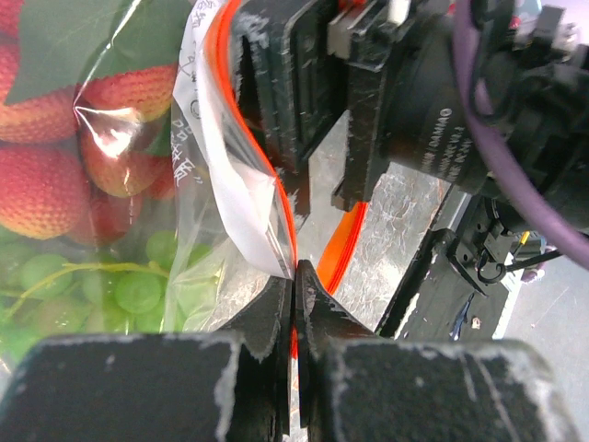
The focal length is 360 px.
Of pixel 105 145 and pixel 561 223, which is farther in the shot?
pixel 105 145

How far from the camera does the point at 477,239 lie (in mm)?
358

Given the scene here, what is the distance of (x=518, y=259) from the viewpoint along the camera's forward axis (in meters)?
0.393

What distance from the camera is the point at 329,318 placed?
0.087 meters

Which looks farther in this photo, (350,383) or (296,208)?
(296,208)

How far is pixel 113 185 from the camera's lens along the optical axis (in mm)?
199

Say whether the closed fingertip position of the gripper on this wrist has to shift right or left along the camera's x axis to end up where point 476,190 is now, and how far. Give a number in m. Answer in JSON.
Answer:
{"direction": "right", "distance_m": 0.067}

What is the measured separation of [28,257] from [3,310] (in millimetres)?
29

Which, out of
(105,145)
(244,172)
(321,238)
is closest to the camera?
(244,172)

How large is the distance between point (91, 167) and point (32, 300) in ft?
0.257

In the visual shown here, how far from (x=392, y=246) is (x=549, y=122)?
8.27 inches

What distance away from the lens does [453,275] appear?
1.128 ft

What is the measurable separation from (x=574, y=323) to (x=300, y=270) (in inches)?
19.40

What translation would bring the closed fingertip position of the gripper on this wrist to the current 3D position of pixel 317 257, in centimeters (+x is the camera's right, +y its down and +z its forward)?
(1.6, 0.9, 12.1)

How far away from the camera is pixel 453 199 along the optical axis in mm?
362

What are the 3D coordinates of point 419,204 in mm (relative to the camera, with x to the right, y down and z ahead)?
(111, -14, 334)

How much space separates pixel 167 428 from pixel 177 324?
204 mm

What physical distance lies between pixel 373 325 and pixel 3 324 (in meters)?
0.240

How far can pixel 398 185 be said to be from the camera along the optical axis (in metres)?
0.324

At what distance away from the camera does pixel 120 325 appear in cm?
20.2

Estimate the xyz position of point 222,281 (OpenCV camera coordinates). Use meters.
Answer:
(-0.050, 0.039, 0.232)

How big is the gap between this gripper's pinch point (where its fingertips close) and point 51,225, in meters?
0.139

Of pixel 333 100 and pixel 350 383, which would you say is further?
pixel 333 100

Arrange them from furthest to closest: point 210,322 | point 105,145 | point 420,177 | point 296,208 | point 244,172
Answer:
point 420,177 > point 210,322 > point 105,145 > point 296,208 > point 244,172

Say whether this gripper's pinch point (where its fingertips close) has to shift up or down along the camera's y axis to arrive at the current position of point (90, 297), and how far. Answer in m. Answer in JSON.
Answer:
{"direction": "down", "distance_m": 0.024}

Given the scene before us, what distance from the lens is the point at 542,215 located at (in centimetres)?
11.1

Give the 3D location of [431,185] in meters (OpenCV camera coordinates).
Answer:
(0.127, -0.034, 0.347)
